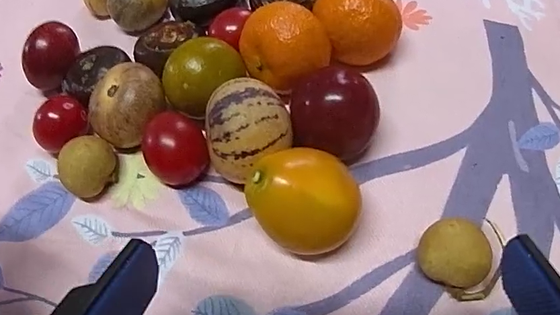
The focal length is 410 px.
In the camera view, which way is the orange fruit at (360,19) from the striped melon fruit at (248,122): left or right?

right

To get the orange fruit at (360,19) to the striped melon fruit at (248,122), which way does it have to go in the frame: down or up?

down

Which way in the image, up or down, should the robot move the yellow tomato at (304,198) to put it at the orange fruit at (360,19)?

up

